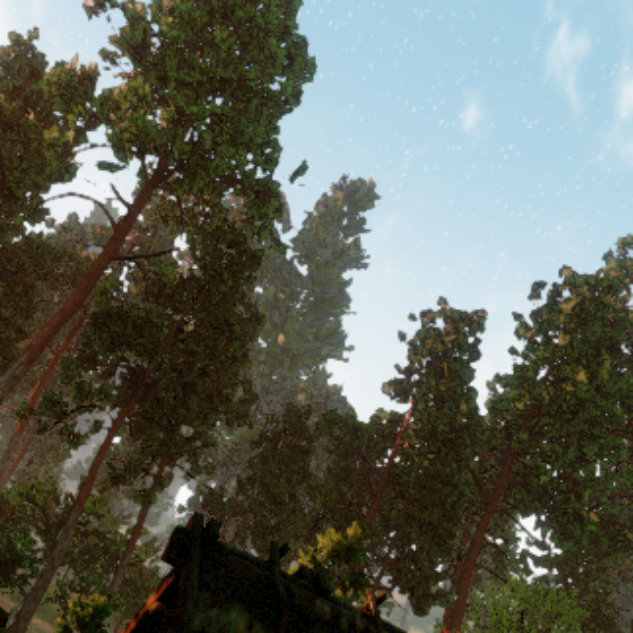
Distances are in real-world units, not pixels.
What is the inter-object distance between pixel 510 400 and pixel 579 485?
13864 mm

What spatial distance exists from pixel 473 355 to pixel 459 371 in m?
1.88

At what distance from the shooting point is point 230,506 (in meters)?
49.1

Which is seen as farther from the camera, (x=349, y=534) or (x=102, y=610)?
(x=349, y=534)

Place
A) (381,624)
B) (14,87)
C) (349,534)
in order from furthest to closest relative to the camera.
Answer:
1. (14,87)
2. (349,534)
3. (381,624)

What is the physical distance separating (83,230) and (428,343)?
135ft

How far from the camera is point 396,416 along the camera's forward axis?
56.0m

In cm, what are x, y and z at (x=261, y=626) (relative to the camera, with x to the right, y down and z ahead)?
(-81, 449, 880)

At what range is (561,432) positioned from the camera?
2128 inches

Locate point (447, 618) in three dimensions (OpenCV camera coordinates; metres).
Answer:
(10.93, 25.69, 53.30)

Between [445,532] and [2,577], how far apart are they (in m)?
29.4

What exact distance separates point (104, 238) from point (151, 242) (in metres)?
5.36

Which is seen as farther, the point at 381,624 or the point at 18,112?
the point at 18,112

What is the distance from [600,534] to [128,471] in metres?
35.2

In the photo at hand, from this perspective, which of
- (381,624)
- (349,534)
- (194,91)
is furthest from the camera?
(194,91)

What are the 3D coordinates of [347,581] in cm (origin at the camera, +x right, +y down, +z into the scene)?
(115, 1037, 2420)

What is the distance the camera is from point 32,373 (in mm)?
62496

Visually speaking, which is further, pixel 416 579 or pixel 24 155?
pixel 24 155

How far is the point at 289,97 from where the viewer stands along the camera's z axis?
46.8 metres

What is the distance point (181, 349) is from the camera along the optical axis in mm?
41602

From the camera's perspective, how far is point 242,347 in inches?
1951

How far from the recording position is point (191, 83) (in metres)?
40.4

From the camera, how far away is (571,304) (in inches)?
2142
